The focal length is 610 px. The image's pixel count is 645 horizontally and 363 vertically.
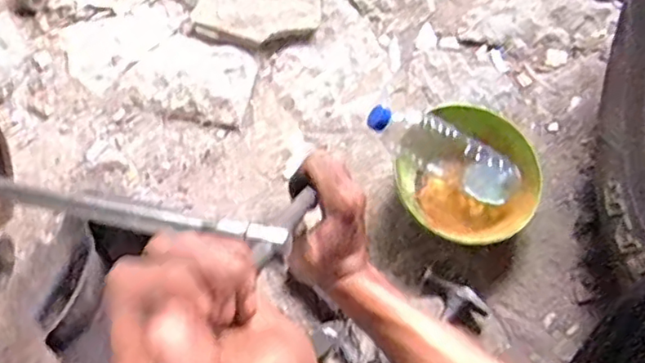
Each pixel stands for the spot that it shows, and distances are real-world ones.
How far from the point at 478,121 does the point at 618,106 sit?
0.575ft

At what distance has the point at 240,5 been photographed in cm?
94.6

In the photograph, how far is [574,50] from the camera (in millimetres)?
951

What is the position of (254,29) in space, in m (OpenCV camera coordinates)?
(-0.104, -0.231, 0.929)

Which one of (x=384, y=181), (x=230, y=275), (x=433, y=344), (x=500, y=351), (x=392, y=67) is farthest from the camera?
(x=392, y=67)

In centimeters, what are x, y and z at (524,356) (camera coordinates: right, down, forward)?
(25.0, 21.6, 75.2)

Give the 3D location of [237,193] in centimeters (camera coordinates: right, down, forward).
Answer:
(-12.0, 1.7, 85.2)

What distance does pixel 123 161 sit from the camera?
2.829ft

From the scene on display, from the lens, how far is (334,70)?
93.8 cm

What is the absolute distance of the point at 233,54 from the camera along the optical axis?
3.056 ft

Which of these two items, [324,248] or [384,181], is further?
[384,181]

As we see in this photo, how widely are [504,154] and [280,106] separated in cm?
32.9

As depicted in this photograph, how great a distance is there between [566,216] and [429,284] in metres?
0.221

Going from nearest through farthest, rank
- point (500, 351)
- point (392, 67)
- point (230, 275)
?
1. point (230, 275)
2. point (500, 351)
3. point (392, 67)

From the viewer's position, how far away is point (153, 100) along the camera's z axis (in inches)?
35.15

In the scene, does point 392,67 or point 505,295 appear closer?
point 505,295

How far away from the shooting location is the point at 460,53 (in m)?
0.953

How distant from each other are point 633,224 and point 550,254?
0.161m

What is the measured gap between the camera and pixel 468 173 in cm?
79.1

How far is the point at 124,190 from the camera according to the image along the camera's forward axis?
0.840 metres

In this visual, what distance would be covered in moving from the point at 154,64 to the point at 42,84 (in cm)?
16.5

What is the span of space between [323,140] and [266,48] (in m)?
0.174
